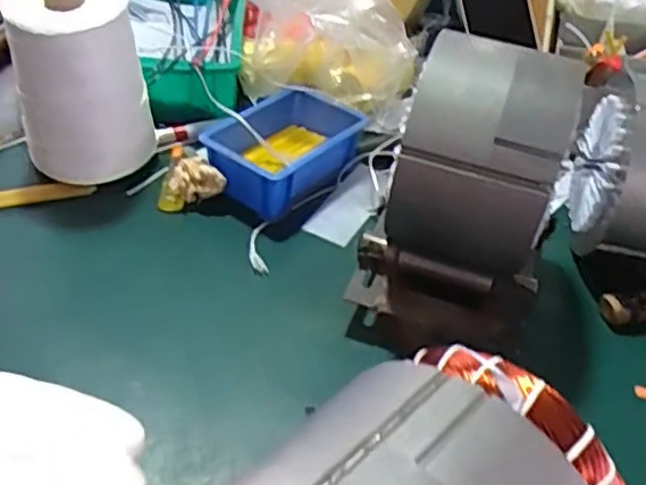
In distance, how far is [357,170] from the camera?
0.700 m

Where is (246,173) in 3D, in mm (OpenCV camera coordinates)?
(-68, -62, 611)

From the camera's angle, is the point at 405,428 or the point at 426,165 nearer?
the point at 405,428

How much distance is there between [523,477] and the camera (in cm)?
28.4

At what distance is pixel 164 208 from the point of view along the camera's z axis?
63.5 centimetres

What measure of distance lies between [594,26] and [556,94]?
0.426m

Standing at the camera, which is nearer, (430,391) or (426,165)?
(430,391)

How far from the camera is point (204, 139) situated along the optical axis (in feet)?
2.038

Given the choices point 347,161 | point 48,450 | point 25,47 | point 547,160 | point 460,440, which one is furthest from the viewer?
point 347,161

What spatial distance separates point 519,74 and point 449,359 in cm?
21.6

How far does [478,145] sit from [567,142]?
0.196 feet

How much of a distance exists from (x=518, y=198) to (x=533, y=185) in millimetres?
13

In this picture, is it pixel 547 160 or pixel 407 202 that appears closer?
pixel 547 160

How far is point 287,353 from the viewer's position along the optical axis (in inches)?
22.37

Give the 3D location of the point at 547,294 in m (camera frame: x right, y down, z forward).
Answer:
(0.198, 0.046, 0.609)

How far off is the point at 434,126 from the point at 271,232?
22.0cm

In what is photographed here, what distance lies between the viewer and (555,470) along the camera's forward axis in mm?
291

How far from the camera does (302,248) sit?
2.038ft

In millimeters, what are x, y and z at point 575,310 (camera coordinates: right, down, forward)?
(220, 59, 606)

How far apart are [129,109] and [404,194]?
27.7 centimetres

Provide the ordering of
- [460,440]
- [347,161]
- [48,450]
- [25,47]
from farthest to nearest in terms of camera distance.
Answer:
[347,161] > [25,47] > [460,440] > [48,450]

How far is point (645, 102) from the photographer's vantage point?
0.546 metres

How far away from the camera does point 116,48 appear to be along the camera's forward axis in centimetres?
57.4
